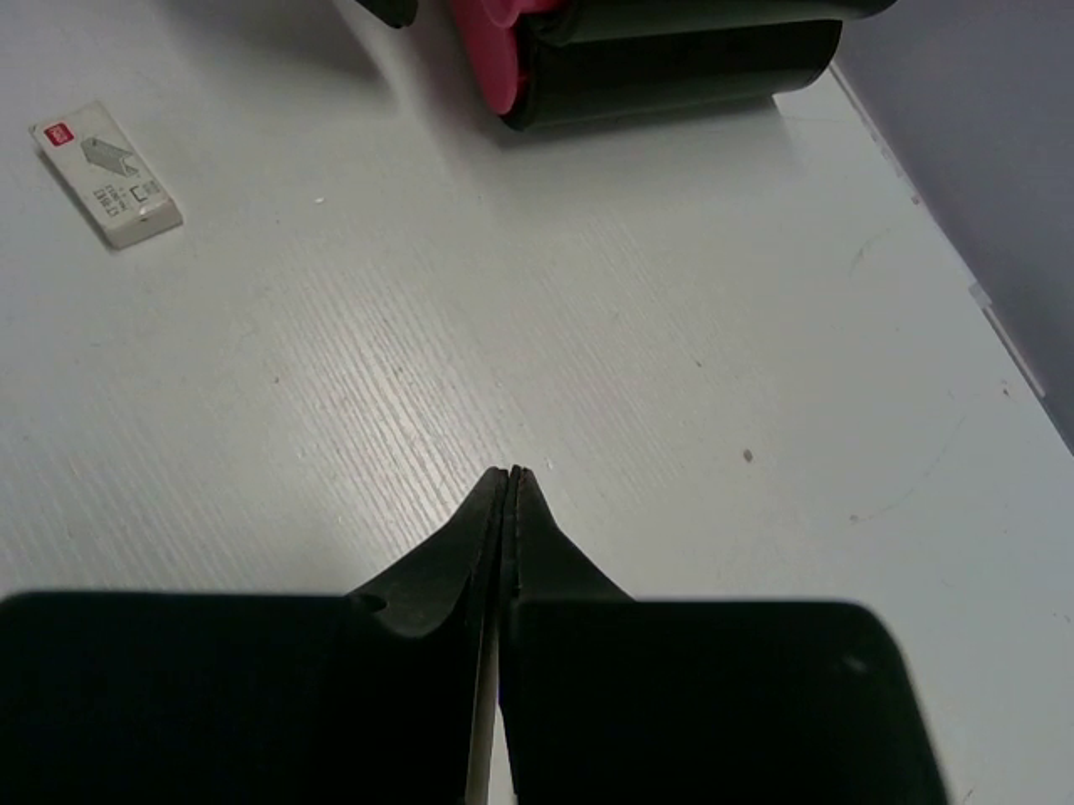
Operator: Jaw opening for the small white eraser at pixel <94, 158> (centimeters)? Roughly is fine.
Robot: 3 cm
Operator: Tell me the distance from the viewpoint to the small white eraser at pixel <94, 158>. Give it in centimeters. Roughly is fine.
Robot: 27 cm
